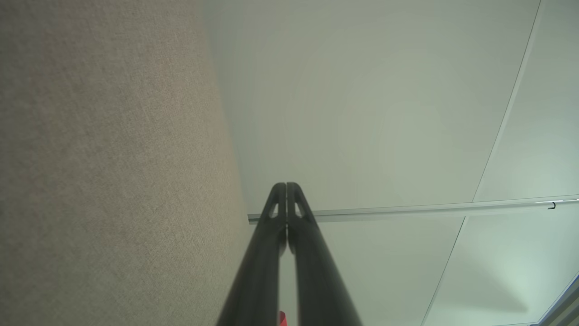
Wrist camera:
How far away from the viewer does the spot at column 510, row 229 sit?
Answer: 926 millimetres
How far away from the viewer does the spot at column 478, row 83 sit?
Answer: 681 millimetres
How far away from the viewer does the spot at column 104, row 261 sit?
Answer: 155 millimetres
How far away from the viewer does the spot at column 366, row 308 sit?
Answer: 1277 millimetres
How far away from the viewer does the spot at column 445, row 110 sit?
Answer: 731 millimetres
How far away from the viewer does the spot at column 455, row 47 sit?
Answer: 637 millimetres
